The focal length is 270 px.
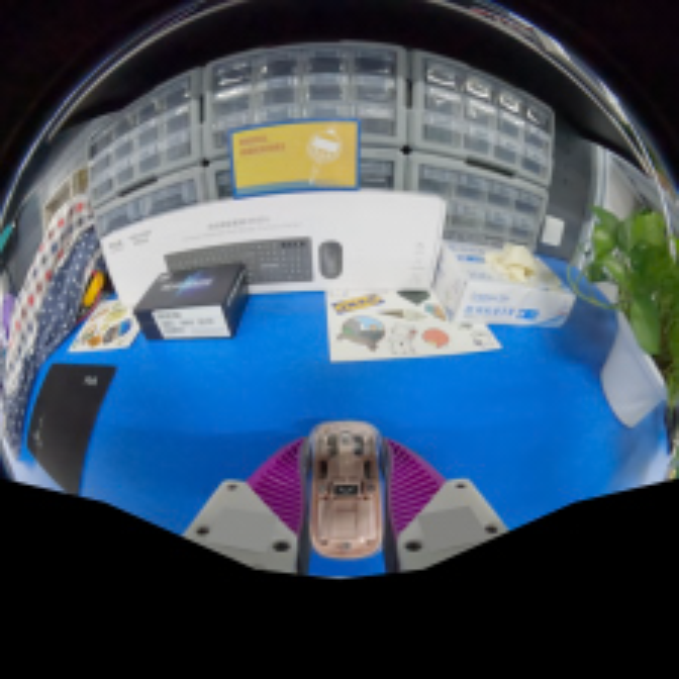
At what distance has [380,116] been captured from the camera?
0.845 ft

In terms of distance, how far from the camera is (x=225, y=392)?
245mm

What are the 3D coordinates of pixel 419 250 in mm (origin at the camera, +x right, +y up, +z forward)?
(107, 119, 332)

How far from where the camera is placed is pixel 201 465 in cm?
18.4

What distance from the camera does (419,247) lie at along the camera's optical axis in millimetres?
329

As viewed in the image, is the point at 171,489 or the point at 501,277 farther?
the point at 501,277

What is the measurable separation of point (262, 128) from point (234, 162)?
0.052 meters

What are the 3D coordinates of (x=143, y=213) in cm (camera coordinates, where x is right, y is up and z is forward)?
(-33.3, 21.2, 31.5)

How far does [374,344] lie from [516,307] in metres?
0.208

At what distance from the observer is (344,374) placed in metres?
0.264

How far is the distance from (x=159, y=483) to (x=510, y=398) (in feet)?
1.155

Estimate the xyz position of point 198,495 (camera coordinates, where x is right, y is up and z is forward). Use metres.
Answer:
(-0.115, -0.127, 0.163)

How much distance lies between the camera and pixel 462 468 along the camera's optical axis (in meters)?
0.184

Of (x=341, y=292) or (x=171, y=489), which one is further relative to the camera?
(x=341, y=292)

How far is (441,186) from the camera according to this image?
1.080ft

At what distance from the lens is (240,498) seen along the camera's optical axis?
8.6 cm

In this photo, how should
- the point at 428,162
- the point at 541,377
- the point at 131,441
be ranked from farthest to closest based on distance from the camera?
the point at 428,162 > the point at 541,377 > the point at 131,441

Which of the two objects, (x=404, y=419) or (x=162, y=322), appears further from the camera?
(x=162, y=322)

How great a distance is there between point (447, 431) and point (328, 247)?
0.255m

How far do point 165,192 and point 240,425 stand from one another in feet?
1.224

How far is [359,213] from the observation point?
29.8 centimetres

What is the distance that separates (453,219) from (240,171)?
1.049 ft

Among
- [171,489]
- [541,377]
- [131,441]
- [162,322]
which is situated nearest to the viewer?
[171,489]
